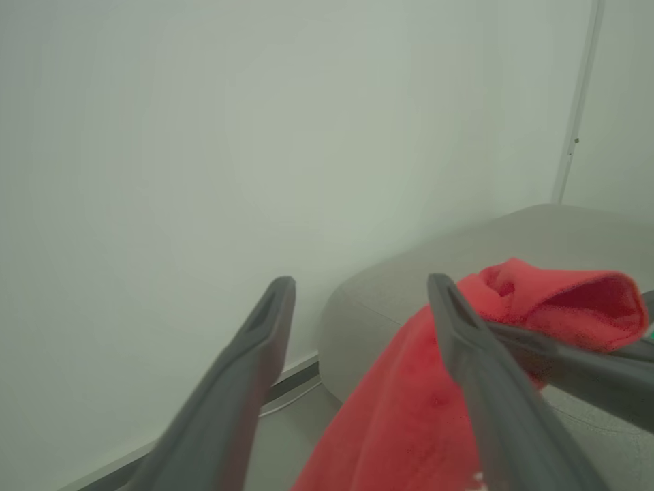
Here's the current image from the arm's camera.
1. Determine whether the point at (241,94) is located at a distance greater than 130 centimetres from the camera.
nope
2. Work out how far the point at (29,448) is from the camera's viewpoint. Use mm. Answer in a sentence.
The camera sees the point at (29,448) at a depth of 534 millimetres.
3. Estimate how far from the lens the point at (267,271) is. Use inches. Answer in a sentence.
The distance from the camera to the point at (267,271) is 28.2 inches.
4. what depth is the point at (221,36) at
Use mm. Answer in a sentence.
The range from the camera to the point at (221,36) is 539 millimetres.
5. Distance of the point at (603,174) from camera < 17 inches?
nope
